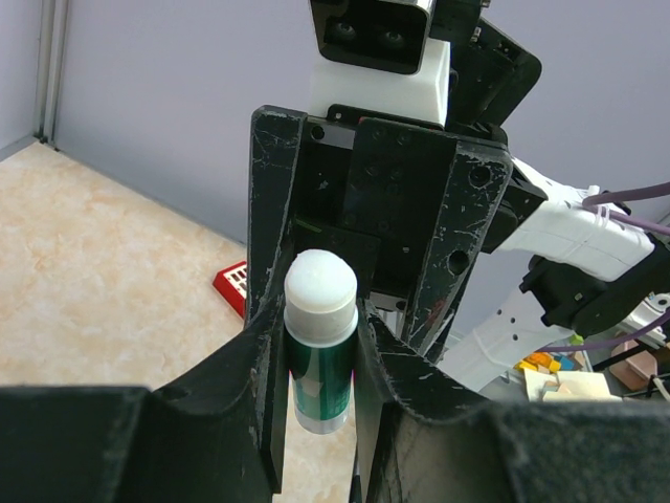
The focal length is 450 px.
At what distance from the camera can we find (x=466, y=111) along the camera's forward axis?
0.780 ft

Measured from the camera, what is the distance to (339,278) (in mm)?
110

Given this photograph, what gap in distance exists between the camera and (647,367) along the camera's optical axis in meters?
2.489

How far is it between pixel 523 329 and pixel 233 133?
22.30 inches

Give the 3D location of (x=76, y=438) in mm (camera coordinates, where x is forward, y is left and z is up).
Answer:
(32, 19, -14)

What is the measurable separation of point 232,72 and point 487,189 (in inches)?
26.24

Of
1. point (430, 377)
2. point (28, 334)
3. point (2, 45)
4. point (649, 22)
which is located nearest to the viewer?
point (430, 377)

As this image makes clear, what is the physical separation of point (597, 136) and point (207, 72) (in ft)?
2.042

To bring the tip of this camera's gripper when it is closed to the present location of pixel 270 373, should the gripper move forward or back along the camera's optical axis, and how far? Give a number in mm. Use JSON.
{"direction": "back", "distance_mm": 52}

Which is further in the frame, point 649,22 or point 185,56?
point 185,56

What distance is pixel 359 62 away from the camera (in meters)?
0.175

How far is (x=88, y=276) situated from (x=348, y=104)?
0.604m

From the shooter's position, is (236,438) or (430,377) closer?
(236,438)

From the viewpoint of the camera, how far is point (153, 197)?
88.1 cm

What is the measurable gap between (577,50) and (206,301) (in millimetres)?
659

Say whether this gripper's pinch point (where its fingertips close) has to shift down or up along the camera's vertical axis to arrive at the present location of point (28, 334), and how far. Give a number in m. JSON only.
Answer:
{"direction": "down", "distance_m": 0.086}

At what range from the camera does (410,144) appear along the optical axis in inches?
7.00

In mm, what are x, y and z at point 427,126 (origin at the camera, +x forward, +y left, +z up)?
(184, -37, 50)

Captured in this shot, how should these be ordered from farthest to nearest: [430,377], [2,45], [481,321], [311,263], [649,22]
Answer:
[481,321], [2,45], [649,22], [311,263], [430,377]

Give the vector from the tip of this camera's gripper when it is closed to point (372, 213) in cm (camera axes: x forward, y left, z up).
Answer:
(4.3, -2.1, 3.5)

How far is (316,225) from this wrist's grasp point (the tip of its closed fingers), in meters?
0.058

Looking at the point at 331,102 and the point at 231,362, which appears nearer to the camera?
the point at 231,362

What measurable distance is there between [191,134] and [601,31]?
2.153ft

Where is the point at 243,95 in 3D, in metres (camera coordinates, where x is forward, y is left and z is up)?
(0.755, 0.155, 0.262)

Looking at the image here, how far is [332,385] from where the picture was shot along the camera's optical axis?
0.126m

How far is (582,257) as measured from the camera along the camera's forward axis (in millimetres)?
406

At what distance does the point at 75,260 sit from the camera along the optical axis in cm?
66.2
